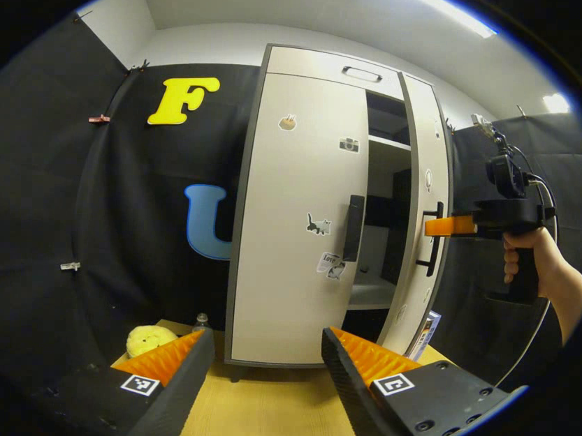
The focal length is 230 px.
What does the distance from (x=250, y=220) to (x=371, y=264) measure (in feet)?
1.805

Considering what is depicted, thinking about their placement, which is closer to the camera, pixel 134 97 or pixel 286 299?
pixel 286 299

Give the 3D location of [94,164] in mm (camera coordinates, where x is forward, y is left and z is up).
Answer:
(605, 761, 260)

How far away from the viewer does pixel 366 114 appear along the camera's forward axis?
0.467m

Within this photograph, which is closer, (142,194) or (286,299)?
(286,299)

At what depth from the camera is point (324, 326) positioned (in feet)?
1.511

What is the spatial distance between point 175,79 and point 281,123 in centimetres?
75.8

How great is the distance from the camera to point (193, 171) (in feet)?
2.529

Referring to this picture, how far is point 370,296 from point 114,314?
3.491 feet

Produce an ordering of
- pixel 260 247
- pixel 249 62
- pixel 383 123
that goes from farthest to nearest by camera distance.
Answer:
pixel 249 62 → pixel 383 123 → pixel 260 247

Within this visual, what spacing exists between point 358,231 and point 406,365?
1.168 feet

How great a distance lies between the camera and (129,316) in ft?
2.341

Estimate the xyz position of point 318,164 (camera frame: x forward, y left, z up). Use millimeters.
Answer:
(452, -60, 127)

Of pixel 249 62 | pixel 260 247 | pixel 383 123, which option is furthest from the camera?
pixel 249 62

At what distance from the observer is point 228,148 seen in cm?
79.0

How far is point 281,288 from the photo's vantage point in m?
0.447

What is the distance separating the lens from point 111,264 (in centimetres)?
67.9

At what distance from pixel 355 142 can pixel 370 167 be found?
0.316 metres

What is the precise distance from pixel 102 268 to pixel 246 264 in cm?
72.3

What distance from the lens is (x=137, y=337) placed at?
42.6 cm

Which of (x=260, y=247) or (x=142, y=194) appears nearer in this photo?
(x=260, y=247)

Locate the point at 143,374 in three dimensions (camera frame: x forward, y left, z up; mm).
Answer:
(64, 69, -87)

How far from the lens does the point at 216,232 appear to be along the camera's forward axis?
0.785m
